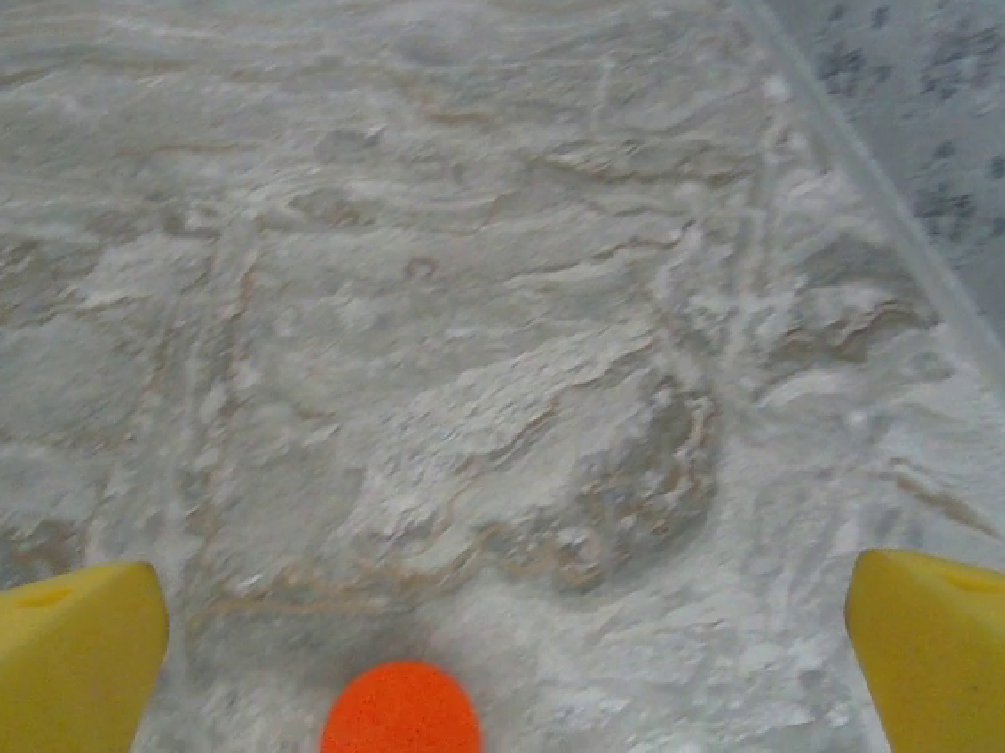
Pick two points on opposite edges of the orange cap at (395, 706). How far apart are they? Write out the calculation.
Physical size ~ 4.5 cm
Edge pixels: (332, 706), (471, 706)
Size in the image = 471 - 332 = 139 px
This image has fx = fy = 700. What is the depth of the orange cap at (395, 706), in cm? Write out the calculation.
Depth = focal length * physical size / size in the image = 700 * 4.5 / 139 = 22.7 cm
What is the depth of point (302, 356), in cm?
28.8
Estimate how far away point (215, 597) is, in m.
0.244
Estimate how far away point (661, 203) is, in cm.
34.4
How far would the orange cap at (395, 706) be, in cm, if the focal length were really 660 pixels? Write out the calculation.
Depth = focal length * physical size / size in the image = 660 * 4.5 / 139 = 21.4 cm
